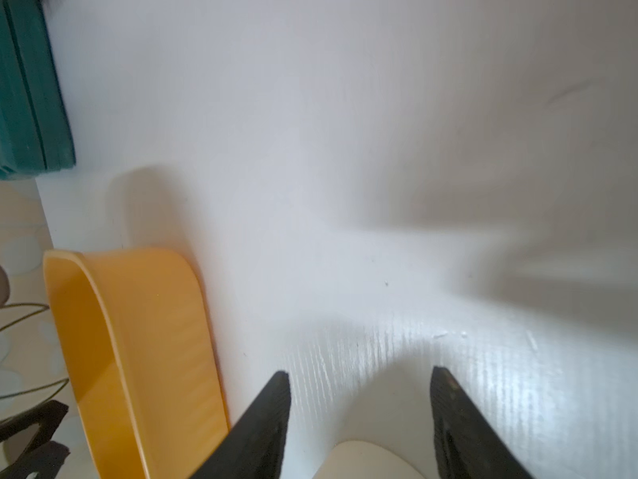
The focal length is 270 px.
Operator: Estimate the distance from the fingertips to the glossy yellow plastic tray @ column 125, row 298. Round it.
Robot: 7 in
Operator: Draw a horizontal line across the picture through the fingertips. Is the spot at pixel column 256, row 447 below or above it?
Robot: below
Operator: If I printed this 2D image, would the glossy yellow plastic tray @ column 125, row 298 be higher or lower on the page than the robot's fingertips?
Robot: higher
